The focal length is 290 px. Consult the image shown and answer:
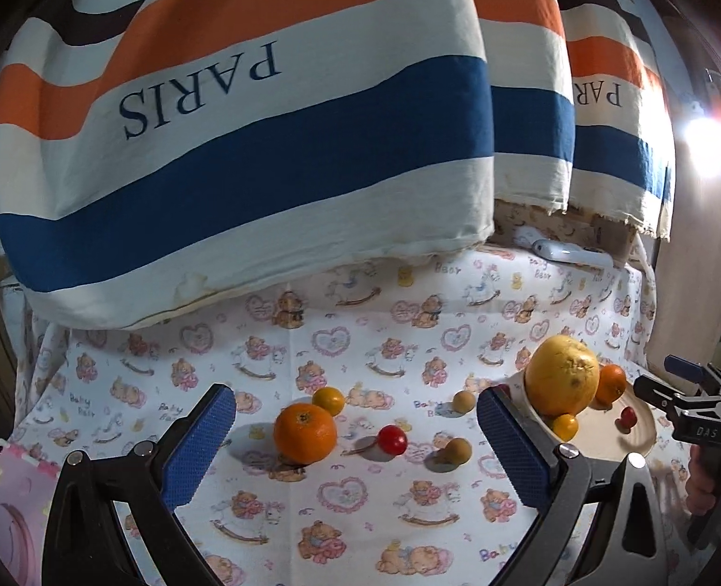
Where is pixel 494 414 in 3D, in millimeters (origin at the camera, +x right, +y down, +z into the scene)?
(49, 43, 90)

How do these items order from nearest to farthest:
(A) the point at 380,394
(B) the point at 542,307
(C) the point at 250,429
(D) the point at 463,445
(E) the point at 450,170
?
1. (E) the point at 450,170
2. (D) the point at 463,445
3. (C) the point at 250,429
4. (A) the point at 380,394
5. (B) the point at 542,307

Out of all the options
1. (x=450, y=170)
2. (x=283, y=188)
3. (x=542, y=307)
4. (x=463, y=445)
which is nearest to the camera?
(x=450, y=170)

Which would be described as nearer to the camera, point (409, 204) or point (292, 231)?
point (409, 204)

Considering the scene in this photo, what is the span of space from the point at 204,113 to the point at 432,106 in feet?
0.485

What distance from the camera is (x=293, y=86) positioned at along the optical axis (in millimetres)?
149

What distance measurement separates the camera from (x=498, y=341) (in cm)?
30.9

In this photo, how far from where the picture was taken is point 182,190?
0.515 ft

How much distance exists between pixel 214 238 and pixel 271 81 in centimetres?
11.3

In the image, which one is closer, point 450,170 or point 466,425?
point 450,170

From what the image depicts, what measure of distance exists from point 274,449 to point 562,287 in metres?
0.367

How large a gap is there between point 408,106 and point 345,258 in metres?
0.100

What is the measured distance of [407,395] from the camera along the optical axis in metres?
0.282

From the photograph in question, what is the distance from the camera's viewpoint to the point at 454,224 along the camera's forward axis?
14.3cm

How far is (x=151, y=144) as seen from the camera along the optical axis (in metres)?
0.143

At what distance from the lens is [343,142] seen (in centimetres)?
15.9

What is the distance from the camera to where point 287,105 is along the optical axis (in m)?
0.152

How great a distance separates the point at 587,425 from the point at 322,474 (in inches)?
10.88

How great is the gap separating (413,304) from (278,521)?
21.7 centimetres

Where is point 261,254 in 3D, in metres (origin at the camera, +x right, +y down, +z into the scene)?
(-0.062, -0.024, 0.175)

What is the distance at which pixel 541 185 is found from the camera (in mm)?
199

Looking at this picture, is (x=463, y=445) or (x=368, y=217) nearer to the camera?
(x=368, y=217)

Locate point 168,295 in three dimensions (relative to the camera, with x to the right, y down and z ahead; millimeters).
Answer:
(-130, 0, 165)
